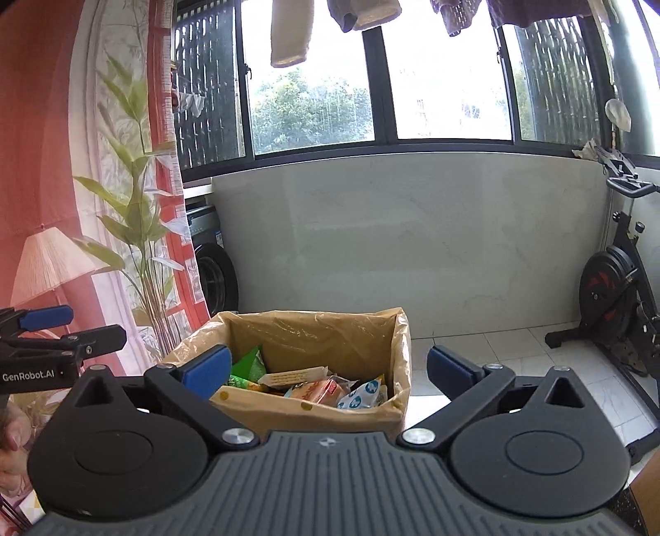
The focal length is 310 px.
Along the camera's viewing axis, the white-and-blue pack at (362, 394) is 32.7 cm out.
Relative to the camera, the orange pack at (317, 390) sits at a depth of 37.6 cm.
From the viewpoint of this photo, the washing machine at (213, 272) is 141.3 cm away.
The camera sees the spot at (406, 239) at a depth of 146.7 cm.
